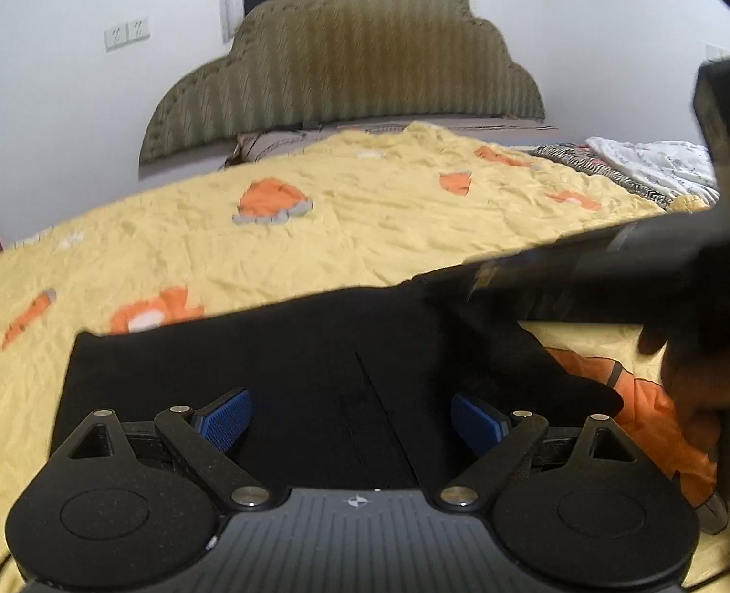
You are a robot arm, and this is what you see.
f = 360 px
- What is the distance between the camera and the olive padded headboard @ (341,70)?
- Maybe 48.1 inches.
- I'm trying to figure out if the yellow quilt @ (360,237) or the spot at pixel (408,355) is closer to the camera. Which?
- The spot at pixel (408,355) is closer.
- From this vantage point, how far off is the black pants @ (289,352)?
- Close to 7.1 inches.
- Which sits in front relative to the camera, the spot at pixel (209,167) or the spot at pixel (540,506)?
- Should be the spot at pixel (540,506).
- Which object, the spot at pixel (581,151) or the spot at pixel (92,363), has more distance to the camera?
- The spot at pixel (581,151), it's more distant.
